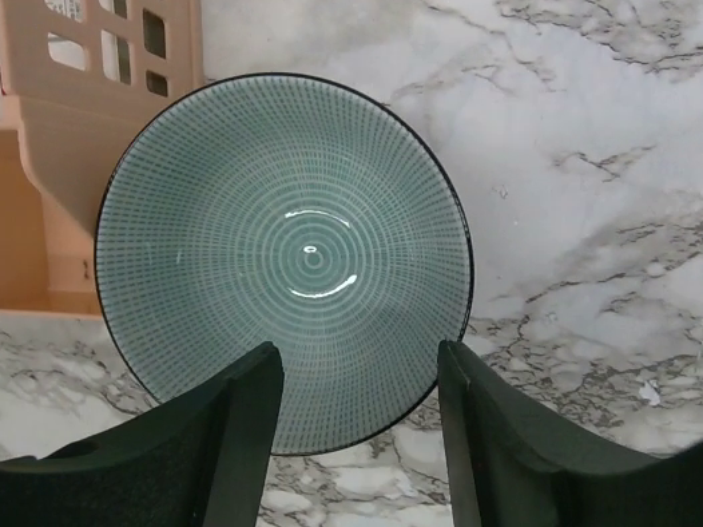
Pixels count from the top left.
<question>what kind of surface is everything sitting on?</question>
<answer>it's all on a white and grey surface with a marble pattern.</answer>
<question>Is the spot at pixel [51, 426] or the spot at pixel [382, 218] the nearer one?</question>
<answer>the spot at pixel [382, 218]</answer>
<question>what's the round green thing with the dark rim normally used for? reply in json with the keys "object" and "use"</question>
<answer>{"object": "bowl", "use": "holding or serving food"}</answer>
<question>How far away does the tabletop at [620, 161] sit from the point where this was shot? No need to be exact.</question>
<answer>181 millimetres</answer>
<question>In the actual world, the spot at pixel [635, 32] is how far from the tabletop at [620, 161]? No need to be exact.</question>
<answer>43 millimetres</answer>
<question>Say whether the spot at pixel [257, 293] is located less than 120 millimetres from the camera that shot this. Write 1 for yes and 0 for no.</question>
<answer>0</answer>
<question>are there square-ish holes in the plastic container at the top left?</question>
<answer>yes, its side has several square-ish holes in it.</answer>
